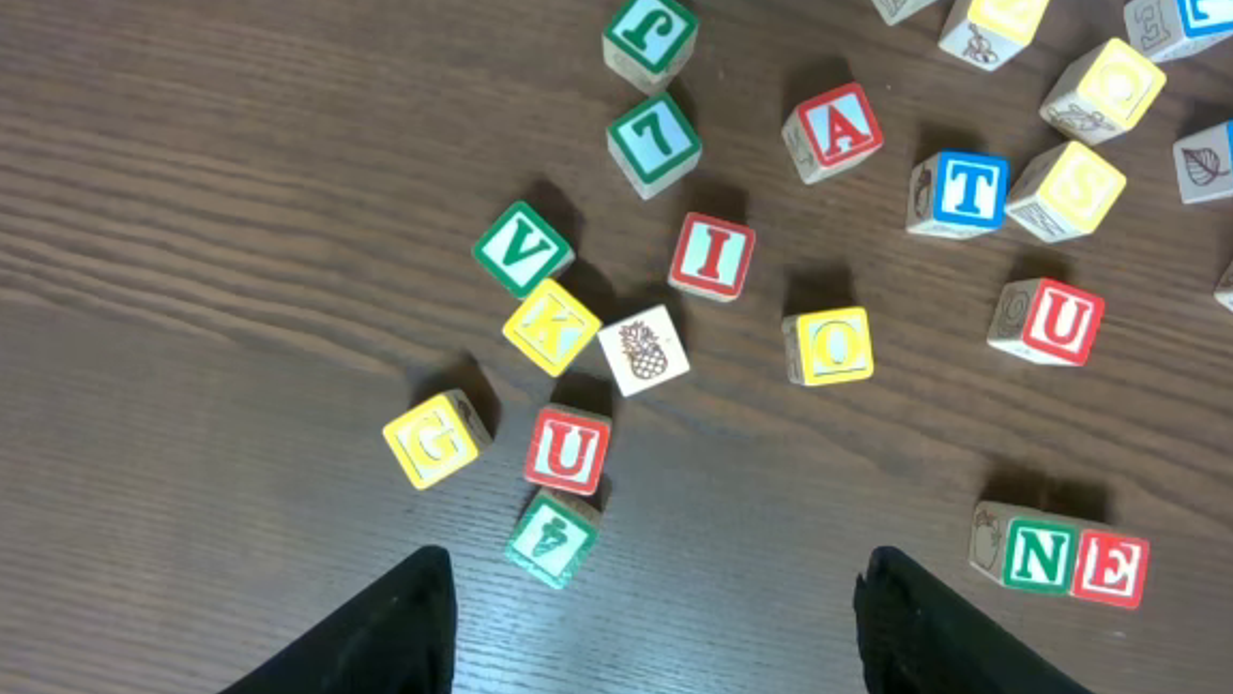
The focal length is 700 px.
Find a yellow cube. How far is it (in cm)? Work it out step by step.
Position in the image: (435, 435)
Endpoints: (398, 461), (475, 415)
Apparent size = sqrt((475 - 398)^2 + (461 - 415)^2) = 90 px
Real size ≈ 3.6 cm
Depth = focal length * real size / apparent size = 700 * 3.6 / 90 = 28.0 cm
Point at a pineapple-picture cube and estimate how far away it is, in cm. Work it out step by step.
Position in the image: (643, 350)
Endpoints: (630, 317), (658, 384)
Apparent size = sqrt((658 - 630)^2 + (384 - 317)^2) = 73 px
Real size ≈ 3.0 cm
Depth = focal length * real size / apparent size = 700 * 3.0 / 73 = 28.8 cm
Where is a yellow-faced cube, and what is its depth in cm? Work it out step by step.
Position in the image: (553, 326)
Endpoints: (524, 303), (578, 351)
Apparent size = sqrt((578 - 524)^2 + (351 - 303)^2) = 72 px
Real size ≈ 3.0 cm
Depth = focal length * real size / apparent size = 700 * 3.0 / 72 = 29.2 cm
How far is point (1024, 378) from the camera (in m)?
0.321
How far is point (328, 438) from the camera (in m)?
0.312
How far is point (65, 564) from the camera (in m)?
0.309
